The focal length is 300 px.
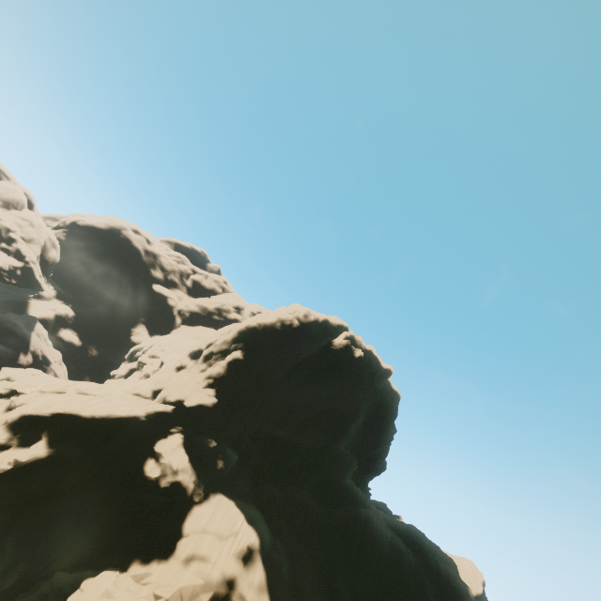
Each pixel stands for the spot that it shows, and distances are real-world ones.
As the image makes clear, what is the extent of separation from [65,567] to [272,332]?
84.2 ft

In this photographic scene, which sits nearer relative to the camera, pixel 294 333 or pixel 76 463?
pixel 76 463

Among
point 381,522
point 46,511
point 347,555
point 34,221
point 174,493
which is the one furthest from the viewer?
point 34,221

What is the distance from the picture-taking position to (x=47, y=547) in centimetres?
2017

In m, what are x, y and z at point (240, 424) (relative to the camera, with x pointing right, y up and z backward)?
(-6.92, -14.44, -34.88)

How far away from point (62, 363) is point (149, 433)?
58065 mm

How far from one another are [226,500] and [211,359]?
15436mm

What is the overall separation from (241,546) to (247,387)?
48.7 feet

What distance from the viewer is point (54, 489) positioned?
70.2 feet

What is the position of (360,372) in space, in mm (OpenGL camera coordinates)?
(7857, -9465, -39594)

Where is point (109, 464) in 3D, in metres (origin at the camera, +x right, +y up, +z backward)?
(-15.46, -13.26, -24.31)

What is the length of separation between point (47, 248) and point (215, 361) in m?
65.3

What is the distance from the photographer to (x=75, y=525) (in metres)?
21.6

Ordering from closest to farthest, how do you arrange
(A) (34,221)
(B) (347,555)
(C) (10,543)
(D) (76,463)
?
(C) (10,543)
(D) (76,463)
(B) (347,555)
(A) (34,221)

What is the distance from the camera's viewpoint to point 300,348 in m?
39.3

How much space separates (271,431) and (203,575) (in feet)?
59.1

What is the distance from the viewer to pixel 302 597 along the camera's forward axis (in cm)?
2688

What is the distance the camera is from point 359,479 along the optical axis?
46094 mm

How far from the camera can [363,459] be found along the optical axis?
46.3 metres

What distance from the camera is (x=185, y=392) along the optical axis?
31.5m

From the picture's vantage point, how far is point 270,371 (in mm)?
36875

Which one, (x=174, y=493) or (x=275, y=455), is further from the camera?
(x=275, y=455)

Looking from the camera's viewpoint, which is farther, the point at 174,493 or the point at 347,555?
the point at 347,555
